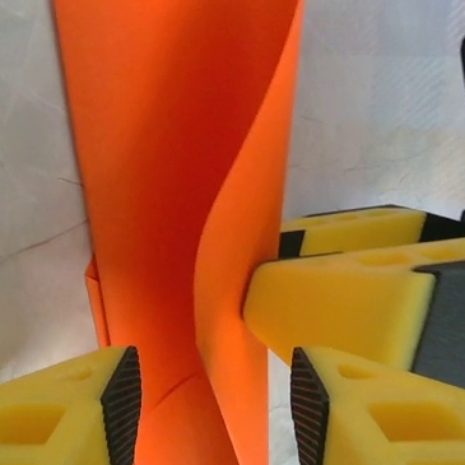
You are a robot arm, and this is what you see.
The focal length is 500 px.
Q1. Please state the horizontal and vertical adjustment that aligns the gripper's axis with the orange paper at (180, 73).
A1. Getting the TCP in line with the orange paper takes 0.8 cm to the left and 4.4 cm up.

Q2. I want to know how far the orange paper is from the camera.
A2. The orange paper has a depth from the camera of 11.6 cm.

